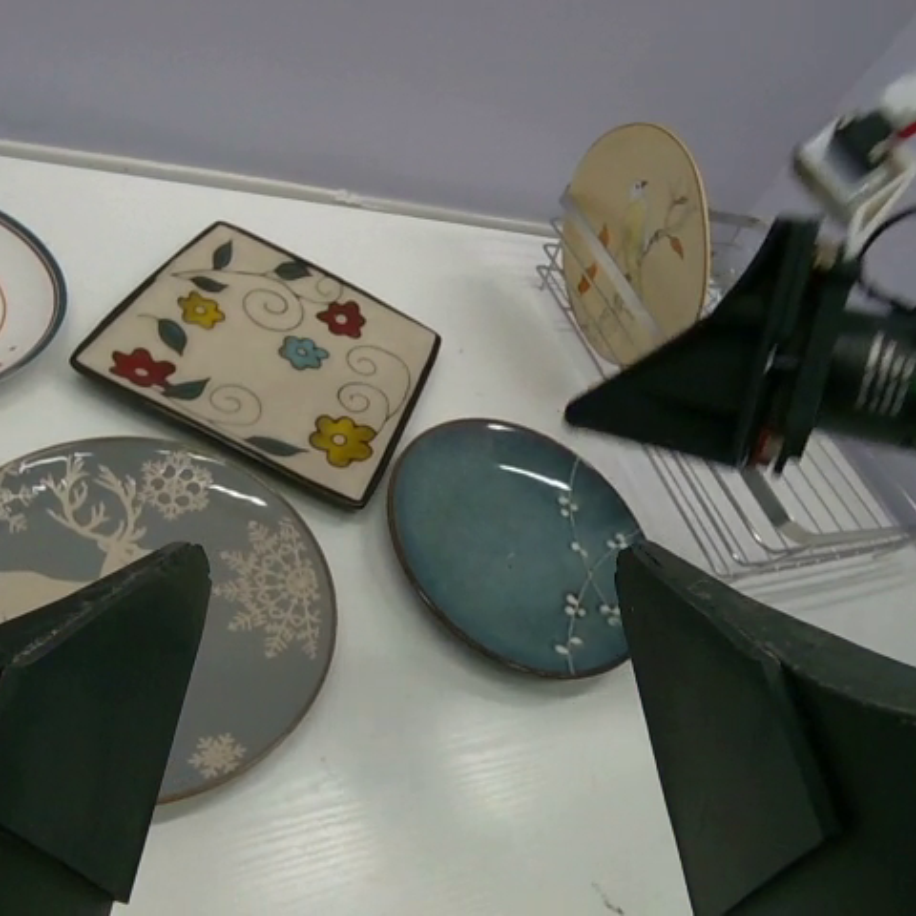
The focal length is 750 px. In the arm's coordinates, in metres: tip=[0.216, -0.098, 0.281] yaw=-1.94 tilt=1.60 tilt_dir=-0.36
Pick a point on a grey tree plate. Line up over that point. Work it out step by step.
Grey tree plate: pixel (67, 514)
Going straight down, the gripper lands at: (199, 870)
Gap right in the picture ≈ -0.108 m
Gap up in the picture ≈ 0.167 m
Picture right, in the arm's axes = (cos(yaw), sin(yaw)) = (cos(-1.94), sin(-1.94)) = (-0.361, -0.933)
Picture up, in the arm's axes = (-sin(yaw), cos(yaw)) = (0.933, -0.361)
Move = gap right × picture right + gap up × picture up = -0.108 × (-0.361, -0.933) + 0.167 × (0.933, -0.361) = (0.195, 0.040) m
Target = tip + move = (0.216, -0.098) + (0.195, 0.040) = (0.411, -0.058) m
Length of the move = √(0.195² + 0.040²) = 0.199 m
Already lined up (within 0.02 m)? 0.199 ≥ 0.02, so no
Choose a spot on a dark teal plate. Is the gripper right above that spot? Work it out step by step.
Dark teal plate: pixel (508, 529)
Going straight down, the gripper lands at: (199, 870)
Gap right in the picture ≈ 0.172 m
Gap up in the picture ≈ 0.238 m
Picture right, in the arm's axes = (cos(yaw), sin(yaw)) = (cos(-1.94), sin(-1.94)) = (-0.361, -0.933)
Picture up, in the arm's axes = (-sin(yaw), cos(yaw)) = (0.933, -0.361)
Move = gap right × picture right + gap up × picture up = 0.172 × (-0.361, -0.933) + 0.238 × (0.933, -0.361) = (0.160, -0.246) m
Target = tip + move = (0.216, -0.098) + (0.160, -0.246) = (0.376, -0.344) m
Length of the move = √(0.160² + (-0.246)²) = 0.293 m
Lined up (within 0.02 m)? 0.293 ≥ 0.02, so no
